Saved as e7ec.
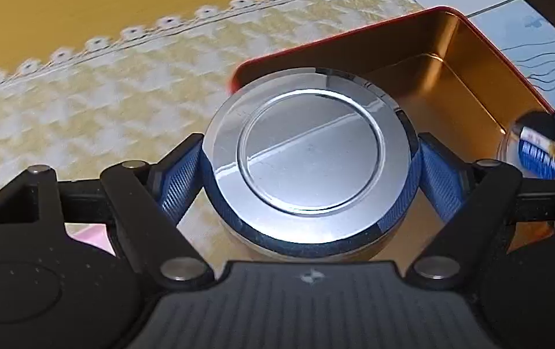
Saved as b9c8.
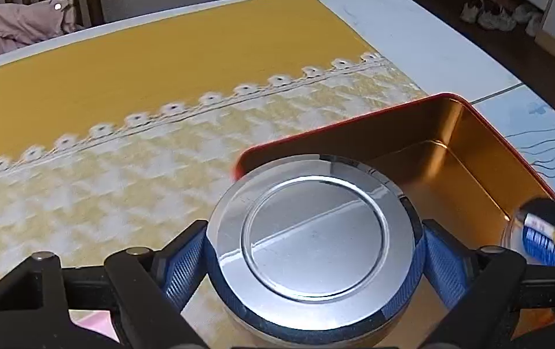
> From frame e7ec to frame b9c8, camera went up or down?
up
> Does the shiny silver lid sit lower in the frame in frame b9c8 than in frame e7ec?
yes
